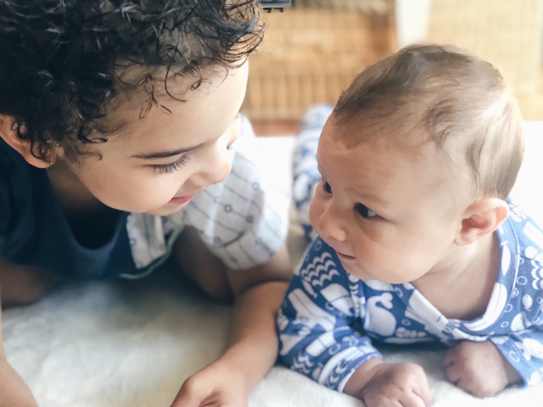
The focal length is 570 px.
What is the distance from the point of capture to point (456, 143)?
1.57ft

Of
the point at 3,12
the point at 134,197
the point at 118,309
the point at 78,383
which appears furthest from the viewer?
the point at 118,309

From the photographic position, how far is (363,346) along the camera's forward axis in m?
0.64

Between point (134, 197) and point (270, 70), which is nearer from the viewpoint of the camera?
point (134, 197)

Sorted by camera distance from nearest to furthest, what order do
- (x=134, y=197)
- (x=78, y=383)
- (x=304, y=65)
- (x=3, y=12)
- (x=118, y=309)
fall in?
1. (x=3, y=12)
2. (x=134, y=197)
3. (x=78, y=383)
4. (x=118, y=309)
5. (x=304, y=65)

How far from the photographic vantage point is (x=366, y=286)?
24.7 inches

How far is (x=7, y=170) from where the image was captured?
63 centimetres

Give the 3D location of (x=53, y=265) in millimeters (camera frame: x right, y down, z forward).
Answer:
(-272, 77, 721)

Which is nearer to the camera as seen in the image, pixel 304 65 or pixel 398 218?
pixel 398 218

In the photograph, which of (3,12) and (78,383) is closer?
(3,12)

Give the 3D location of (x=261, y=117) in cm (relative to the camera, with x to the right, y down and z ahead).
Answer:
(-3, -24, 162)

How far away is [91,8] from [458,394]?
50 centimetres

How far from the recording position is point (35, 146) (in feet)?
1.67

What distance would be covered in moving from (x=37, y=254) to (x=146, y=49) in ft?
1.26

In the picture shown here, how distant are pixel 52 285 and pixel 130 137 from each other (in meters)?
0.42

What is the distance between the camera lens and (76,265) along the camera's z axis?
2.32 feet

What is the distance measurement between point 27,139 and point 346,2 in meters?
1.37

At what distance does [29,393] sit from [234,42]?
40 cm

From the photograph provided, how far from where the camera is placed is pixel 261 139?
3.77 ft

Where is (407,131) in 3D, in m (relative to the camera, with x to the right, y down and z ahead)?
(0.11, -0.06, 0.48)

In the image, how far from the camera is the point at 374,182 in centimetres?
50

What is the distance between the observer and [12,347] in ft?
2.31

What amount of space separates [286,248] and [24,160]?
385mm
